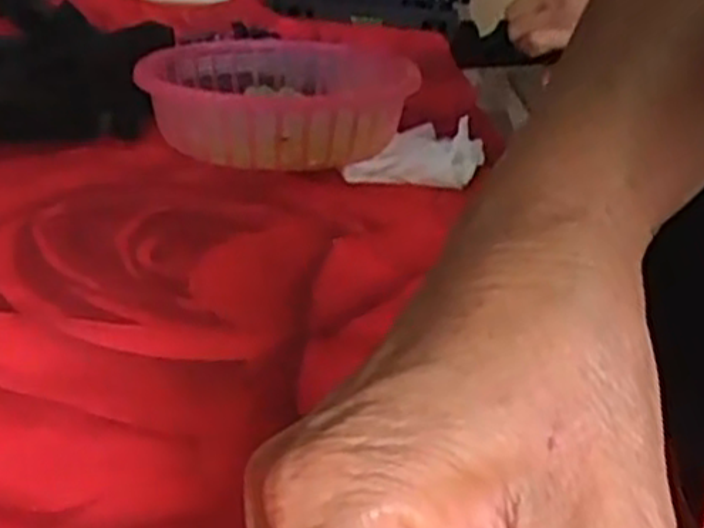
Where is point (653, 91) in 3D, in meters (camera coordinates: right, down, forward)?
(0.078, -0.045, 0.260)

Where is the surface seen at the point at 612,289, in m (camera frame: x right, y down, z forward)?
(0.052, 0.005, 0.200)

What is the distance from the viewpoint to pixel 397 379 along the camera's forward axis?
189mm

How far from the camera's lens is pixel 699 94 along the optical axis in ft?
0.905

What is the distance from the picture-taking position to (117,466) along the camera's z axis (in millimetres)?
297

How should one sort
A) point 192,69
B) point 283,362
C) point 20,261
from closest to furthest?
point 283,362 → point 20,261 → point 192,69

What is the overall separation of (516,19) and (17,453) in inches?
21.01

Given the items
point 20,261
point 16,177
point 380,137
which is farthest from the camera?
point 380,137

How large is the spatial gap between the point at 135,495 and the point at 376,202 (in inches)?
11.20

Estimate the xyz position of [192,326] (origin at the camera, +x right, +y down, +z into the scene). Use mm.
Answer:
(-62, 24, 384)

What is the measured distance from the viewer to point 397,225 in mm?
497

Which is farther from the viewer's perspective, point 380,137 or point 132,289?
point 380,137

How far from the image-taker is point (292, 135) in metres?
0.537

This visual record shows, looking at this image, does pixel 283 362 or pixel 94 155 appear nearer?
pixel 283 362

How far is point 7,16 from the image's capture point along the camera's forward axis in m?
0.825

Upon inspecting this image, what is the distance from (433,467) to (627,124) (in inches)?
4.33

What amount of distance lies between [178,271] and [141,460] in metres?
0.149

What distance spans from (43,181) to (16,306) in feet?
0.462

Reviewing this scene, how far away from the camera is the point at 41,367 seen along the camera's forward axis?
1.131 ft

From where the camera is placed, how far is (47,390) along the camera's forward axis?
33.3cm

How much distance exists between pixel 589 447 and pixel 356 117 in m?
0.399

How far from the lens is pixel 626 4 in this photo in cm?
27.8

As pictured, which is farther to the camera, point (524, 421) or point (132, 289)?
point (132, 289)
